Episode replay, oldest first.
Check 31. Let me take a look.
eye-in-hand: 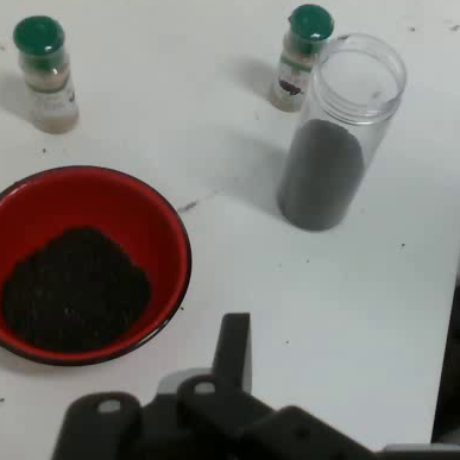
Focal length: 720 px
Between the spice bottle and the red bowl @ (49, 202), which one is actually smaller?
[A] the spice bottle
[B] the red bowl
[A]
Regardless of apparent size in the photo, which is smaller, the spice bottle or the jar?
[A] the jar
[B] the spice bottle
[B]
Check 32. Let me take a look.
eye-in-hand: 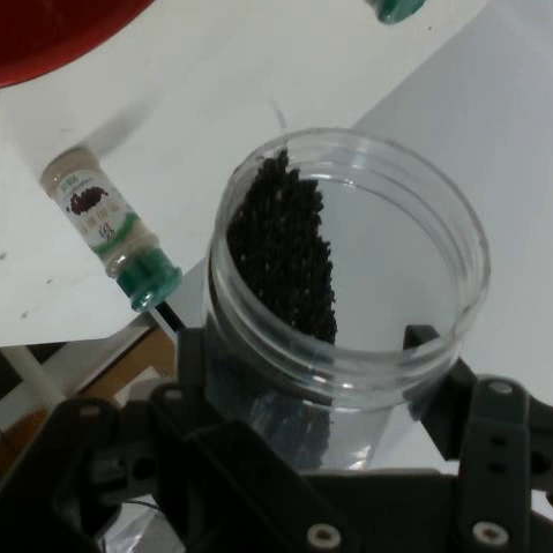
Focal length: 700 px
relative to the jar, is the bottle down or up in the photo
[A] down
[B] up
[B]
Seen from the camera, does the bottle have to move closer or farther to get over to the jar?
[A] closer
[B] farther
[A]
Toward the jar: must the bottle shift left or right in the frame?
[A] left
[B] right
[B]
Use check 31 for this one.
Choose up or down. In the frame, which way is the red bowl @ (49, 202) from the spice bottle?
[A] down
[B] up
[A]
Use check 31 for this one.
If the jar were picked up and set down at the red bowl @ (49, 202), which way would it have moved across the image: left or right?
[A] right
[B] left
[B]
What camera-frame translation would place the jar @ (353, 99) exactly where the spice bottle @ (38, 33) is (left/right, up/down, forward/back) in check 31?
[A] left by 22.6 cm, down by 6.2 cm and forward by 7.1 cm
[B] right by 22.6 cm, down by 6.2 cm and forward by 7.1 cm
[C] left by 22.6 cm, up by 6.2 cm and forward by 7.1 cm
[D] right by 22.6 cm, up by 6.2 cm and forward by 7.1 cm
[C]
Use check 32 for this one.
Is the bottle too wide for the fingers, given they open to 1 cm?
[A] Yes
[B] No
[A]
